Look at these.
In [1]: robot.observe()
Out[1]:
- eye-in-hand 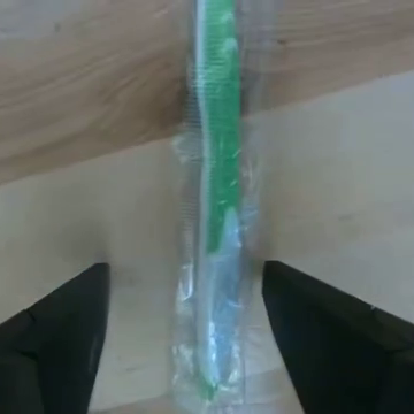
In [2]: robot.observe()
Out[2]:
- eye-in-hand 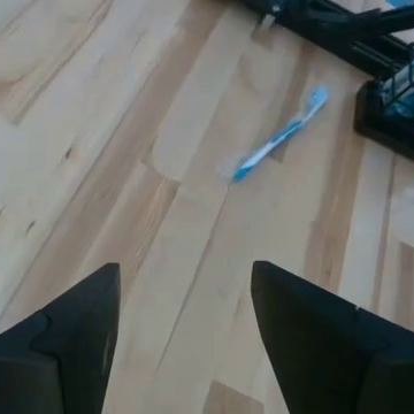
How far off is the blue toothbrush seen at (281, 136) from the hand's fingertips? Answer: 33.2 centimeters
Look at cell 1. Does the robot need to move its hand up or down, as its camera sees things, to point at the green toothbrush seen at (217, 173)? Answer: up
